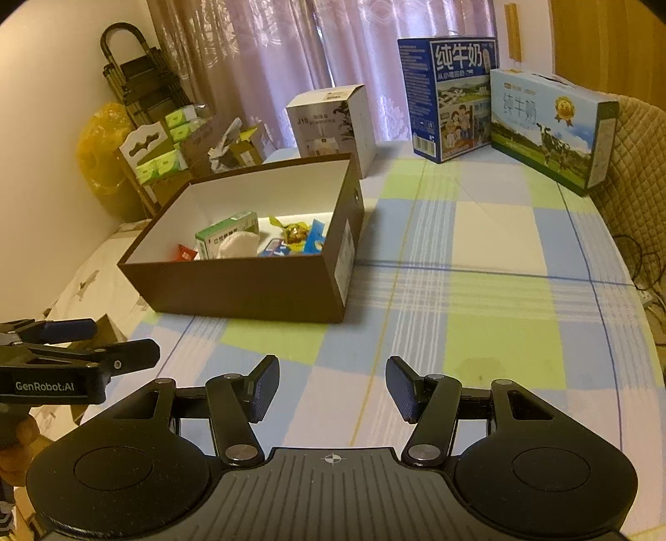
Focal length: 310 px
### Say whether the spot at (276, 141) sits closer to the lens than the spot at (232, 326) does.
No.

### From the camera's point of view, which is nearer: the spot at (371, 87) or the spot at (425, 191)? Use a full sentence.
Comparing how far the spot at (371, 87) and the spot at (425, 191) are from the camera, the nearer is the spot at (425, 191).

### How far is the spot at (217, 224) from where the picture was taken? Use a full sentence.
The distance between the lens and the spot at (217, 224) is 0.469 m.

